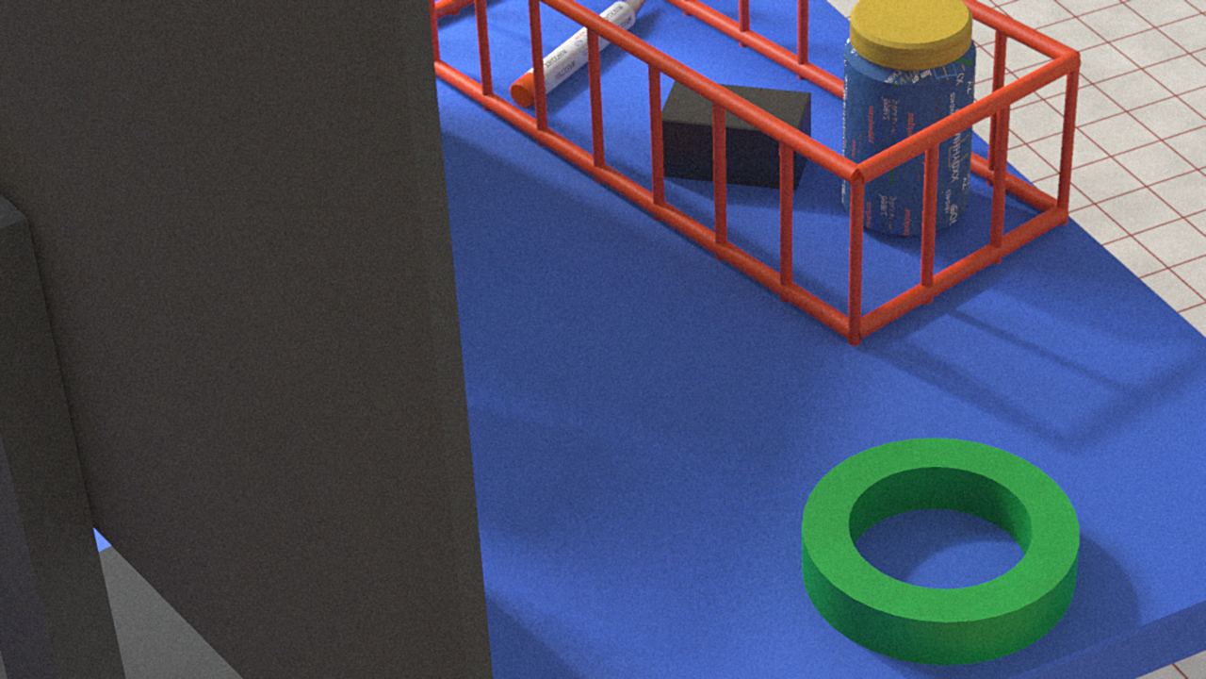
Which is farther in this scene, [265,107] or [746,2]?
[746,2]

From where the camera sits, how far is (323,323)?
2.266 feet

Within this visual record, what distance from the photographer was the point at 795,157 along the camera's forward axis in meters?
1.32

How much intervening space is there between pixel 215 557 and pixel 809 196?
0.56 meters

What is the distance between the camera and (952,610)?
1.05 m

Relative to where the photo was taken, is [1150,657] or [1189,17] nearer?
[1150,657]

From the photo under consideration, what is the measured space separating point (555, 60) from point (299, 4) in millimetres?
790

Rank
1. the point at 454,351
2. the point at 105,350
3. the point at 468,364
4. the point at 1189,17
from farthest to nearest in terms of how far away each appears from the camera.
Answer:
the point at 1189,17
the point at 468,364
the point at 105,350
the point at 454,351

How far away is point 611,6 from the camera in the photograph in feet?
4.77

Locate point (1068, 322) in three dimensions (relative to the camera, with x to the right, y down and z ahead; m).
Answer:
(0.219, -0.008, 1.233)

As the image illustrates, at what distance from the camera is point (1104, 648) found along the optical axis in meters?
1.06

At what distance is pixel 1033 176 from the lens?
8.240ft

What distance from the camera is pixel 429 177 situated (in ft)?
2.02

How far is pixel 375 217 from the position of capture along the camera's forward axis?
63.8cm

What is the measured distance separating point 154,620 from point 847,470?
0.30 meters

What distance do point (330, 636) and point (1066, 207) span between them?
2.008ft

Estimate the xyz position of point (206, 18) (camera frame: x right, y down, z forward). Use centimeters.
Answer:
(-10.1, -8.2, 66.9)

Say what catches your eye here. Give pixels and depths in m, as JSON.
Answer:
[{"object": "box", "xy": [741, 139], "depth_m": 1.317}, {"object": "jar", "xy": [904, 98], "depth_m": 1.237}]
